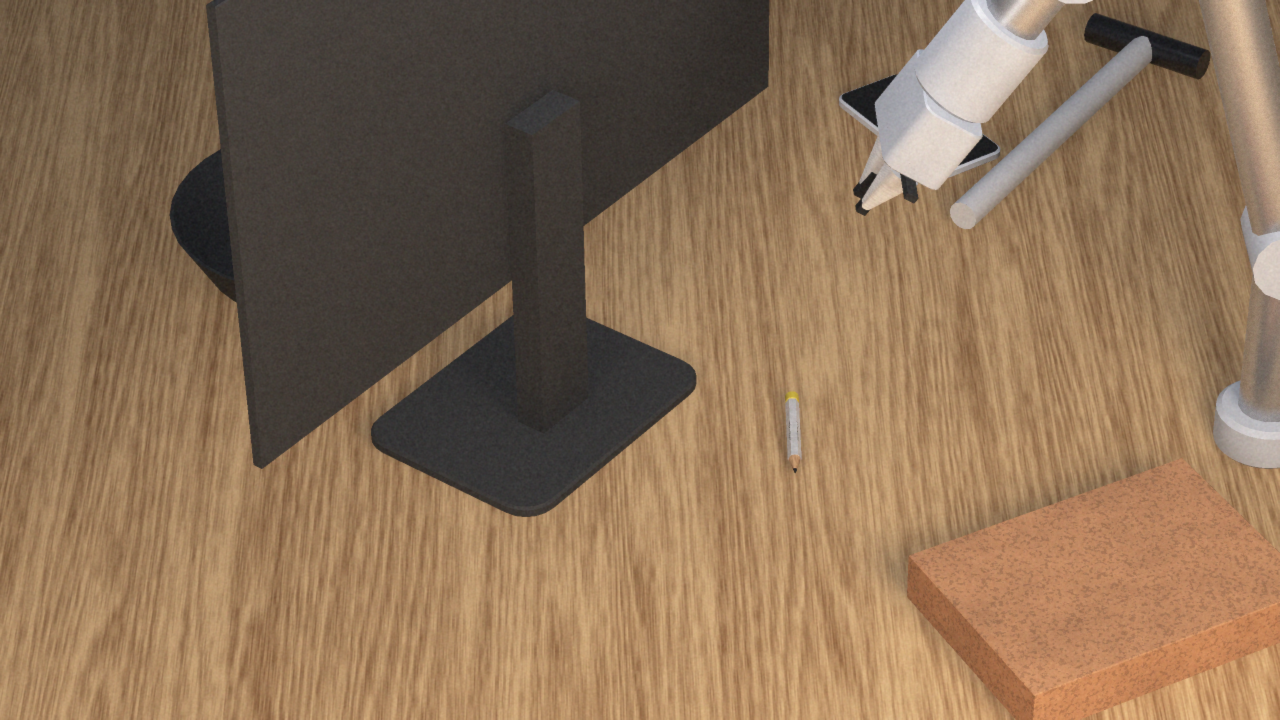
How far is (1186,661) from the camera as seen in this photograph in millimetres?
2440

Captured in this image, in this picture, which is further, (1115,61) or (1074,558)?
(1115,61)

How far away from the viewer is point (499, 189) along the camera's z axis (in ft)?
8.339

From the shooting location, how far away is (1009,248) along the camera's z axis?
2.865 metres

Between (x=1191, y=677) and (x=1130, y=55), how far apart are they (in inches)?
30.27

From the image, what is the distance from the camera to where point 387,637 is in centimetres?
249.8

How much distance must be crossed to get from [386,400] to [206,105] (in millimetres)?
457

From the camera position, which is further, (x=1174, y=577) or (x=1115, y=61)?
(x=1115, y=61)

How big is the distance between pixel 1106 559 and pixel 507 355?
1.709 ft

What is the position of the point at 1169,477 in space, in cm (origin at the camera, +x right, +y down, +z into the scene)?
(38.5, 8.5, 256.4)

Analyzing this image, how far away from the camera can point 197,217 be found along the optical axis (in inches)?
113.32

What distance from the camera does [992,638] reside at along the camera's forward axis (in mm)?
2428

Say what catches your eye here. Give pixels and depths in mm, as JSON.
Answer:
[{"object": "hammer", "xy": [1081, 107], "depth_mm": 2988}]

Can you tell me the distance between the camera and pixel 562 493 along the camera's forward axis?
2.610m

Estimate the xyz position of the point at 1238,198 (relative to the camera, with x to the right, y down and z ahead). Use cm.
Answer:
(49.5, -13.4, 291.7)

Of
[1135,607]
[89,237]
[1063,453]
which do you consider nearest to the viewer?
[1135,607]

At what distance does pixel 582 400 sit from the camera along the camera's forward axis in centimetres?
269.3

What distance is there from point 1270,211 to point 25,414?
95.4 cm
